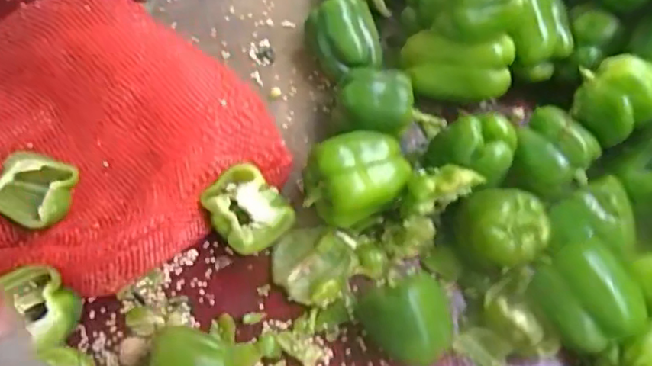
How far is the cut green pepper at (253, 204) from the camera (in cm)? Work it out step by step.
Endpoints: (216, 179), (276, 242)
Actual size ≈ 9.6 cm
Size in the image = √((276 − 216)² + (242 − 179)²) = 87 px
Focal length ≈ 590 px
Depth = focal length × actual size / size in the image = 590 × 9.6 / 87 = 65.1 cm
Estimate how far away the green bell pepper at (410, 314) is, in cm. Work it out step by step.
Endpoints: (355, 317), (453, 317)
Actual size ≈ 9.9 cm
Size in the image = 453 − 355 = 98 px
Depth = focal length × actual size / size in the image = 590 × 9.9 / 98 = 59.6 cm
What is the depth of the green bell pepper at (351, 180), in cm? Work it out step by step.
Endpoints: (304, 180), (409, 180)
Actual size ≈ 11.3 cm
Size in the image = 409 − 304 = 105 px
Depth = focal length × actual size / size in the image = 590 × 11.3 / 105 = 63.5 cm
